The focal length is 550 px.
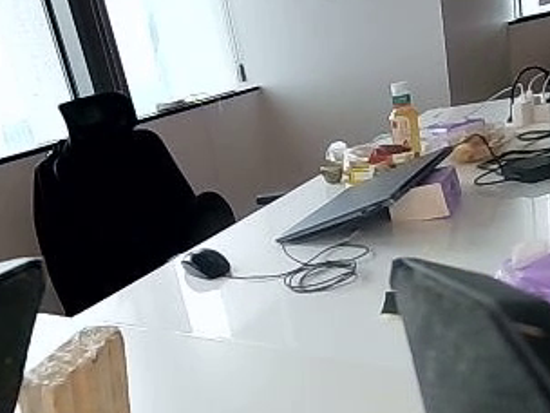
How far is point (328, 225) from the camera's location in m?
0.919

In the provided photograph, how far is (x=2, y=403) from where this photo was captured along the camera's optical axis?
81 mm

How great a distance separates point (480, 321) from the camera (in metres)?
0.074

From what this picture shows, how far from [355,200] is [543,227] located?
293 mm

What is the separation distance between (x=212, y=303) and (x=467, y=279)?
719mm

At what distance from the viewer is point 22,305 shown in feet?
0.292

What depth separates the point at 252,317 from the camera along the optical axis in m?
0.709

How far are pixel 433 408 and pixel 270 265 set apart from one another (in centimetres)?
79.1

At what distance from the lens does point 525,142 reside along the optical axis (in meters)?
1.208

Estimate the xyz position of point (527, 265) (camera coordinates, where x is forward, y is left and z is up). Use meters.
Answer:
(0.559, -0.247, -0.059)

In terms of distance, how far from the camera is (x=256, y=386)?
1.797 feet

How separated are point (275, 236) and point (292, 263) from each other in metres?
0.158

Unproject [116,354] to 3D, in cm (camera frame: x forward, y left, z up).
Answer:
(15.9, 4.8, -4.4)

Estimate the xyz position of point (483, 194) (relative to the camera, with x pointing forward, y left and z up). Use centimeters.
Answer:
(100.7, -36.7, 1.9)

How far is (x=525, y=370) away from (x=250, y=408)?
1.587 feet

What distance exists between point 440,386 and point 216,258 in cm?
81.9

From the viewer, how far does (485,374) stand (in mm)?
73

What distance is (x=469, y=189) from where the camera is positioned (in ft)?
3.437
